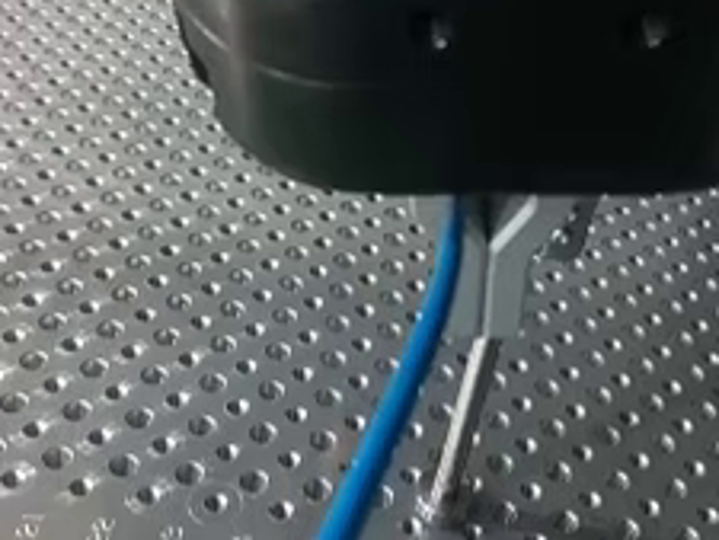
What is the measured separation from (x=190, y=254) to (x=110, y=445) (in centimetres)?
10.3

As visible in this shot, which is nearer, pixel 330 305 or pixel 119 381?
pixel 119 381

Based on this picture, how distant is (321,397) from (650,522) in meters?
0.12

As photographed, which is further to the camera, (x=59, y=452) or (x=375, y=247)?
(x=375, y=247)

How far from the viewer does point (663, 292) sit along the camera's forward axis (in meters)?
0.41

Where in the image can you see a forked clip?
(503,247)

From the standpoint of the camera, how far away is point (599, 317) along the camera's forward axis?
1.295 feet

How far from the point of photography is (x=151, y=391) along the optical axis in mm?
331

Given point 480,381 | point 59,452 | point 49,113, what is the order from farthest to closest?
1. point 49,113
2. point 59,452
3. point 480,381

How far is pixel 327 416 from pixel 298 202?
5.13 inches

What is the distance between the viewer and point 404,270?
1.320 feet

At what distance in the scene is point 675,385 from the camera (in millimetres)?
369

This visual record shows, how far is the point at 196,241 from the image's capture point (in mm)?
403

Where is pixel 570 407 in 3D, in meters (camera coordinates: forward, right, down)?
(0.352, 0.077, 0.050)

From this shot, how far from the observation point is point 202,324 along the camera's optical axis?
1.197 feet

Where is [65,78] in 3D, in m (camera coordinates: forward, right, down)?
(0.490, -0.145, -0.095)

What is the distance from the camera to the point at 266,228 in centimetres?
41.3

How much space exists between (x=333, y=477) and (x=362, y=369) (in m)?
0.05
